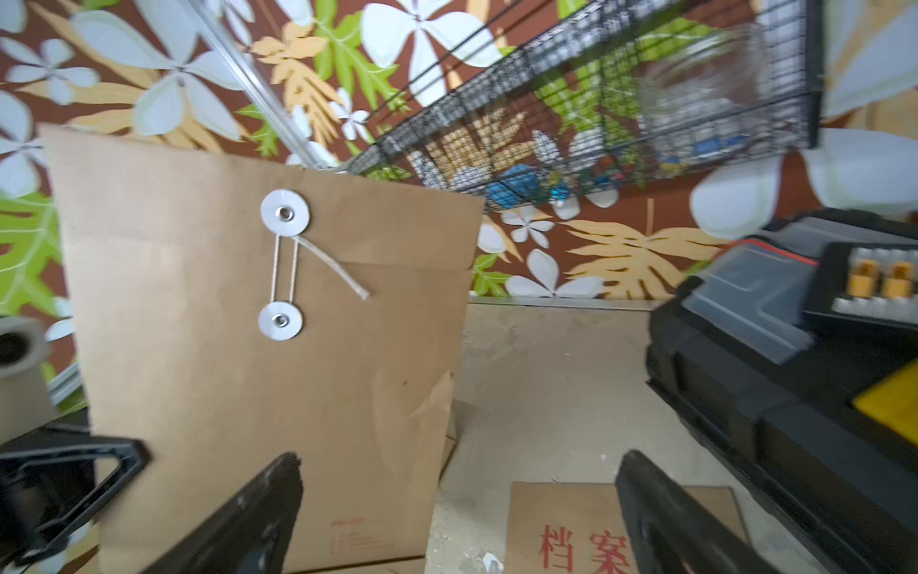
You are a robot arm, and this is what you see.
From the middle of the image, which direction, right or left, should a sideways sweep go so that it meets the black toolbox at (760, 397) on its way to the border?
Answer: right
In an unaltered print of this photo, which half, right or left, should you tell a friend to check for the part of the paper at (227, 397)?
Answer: left
